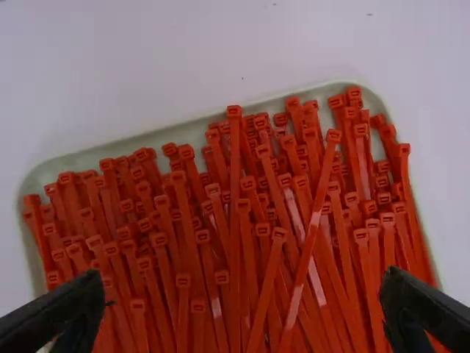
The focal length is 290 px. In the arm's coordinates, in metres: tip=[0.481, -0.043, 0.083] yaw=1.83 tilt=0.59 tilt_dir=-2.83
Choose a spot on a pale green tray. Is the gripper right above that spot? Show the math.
Pale green tray: at (89, 157)
Where the gripper would land: (246, 252)
Error right in the picture ≈ -0.109 m
Error up in the picture ≈ 0.063 m
Picture right, in the arm's axes = (cos(yaw), sin(yaw)) = (cos(1.83), sin(1.83)) = (-0.256, 0.967)
Picture up, in the arm's axes = (-sin(yaw), cos(yaw)) = (-0.967, -0.256)
Move = error right × picture right + error up × picture up = -0.109 × (-0.256, 0.967) + 0.063 × (-0.967, -0.256) = (-0.033, -0.122) m
New position = tip + move = (0.481, -0.043) + (-0.033, -0.122) = (0.448, -0.165) m
Distance to move = √((-0.033)² + (-0.122)²) = 0.126 m
Lined up (within 0.02 m)? 0.126 ≥ 0.02, so no
